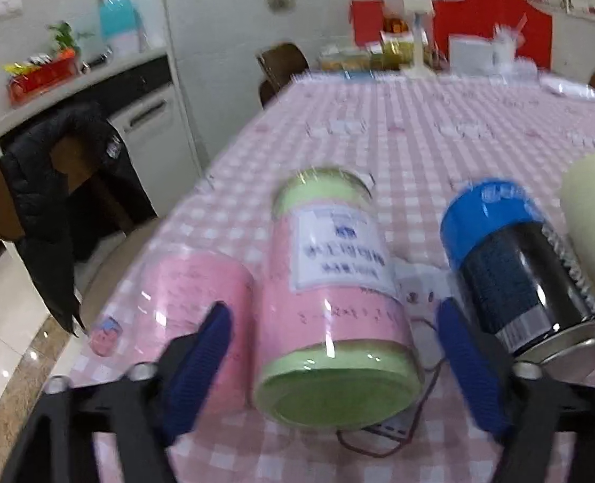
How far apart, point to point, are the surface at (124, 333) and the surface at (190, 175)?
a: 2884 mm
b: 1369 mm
b
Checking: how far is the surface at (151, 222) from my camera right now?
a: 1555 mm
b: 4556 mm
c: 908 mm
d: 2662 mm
c
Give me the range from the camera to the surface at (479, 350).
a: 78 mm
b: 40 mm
a
